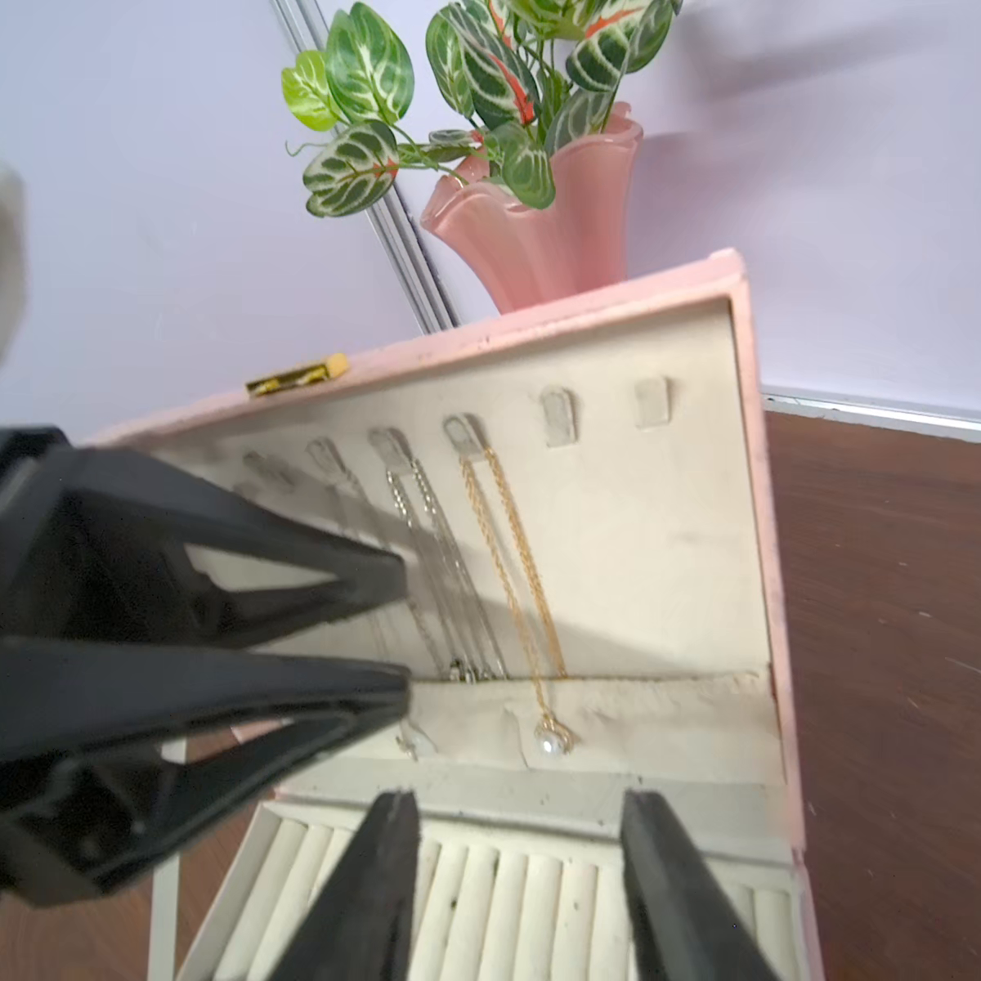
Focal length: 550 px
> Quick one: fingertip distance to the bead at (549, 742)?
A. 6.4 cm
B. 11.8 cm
B. 11.8 cm
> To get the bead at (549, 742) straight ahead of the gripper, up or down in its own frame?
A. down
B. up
A. down
